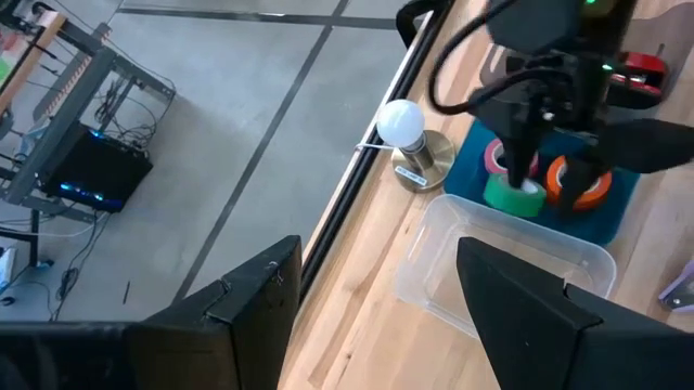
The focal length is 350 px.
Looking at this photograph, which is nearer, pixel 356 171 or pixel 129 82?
pixel 356 171

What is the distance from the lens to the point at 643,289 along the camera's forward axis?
1.208 ft

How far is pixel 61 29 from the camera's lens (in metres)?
2.313

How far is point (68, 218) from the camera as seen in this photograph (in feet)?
9.599

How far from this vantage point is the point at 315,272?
22.46 inches

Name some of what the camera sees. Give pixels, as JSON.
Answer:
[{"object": "pink roll", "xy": [498, 154]}, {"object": "orange roll", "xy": [594, 194]}]

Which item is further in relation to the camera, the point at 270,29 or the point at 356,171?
the point at 270,29

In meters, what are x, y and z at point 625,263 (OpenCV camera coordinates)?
(0.304, 0.073, 0.384)

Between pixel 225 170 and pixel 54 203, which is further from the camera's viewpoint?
pixel 54 203

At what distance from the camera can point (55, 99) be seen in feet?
8.434

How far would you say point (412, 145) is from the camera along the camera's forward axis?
451 mm

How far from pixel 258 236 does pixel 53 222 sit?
2.387 metres

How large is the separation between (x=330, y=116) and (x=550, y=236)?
168.4cm

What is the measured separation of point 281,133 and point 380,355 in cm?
179.5

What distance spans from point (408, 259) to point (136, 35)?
442.6 cm

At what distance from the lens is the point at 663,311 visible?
355 mm

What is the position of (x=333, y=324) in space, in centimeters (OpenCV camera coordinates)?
(-2.4, 19.0, 52.7)

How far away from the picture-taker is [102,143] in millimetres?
2406
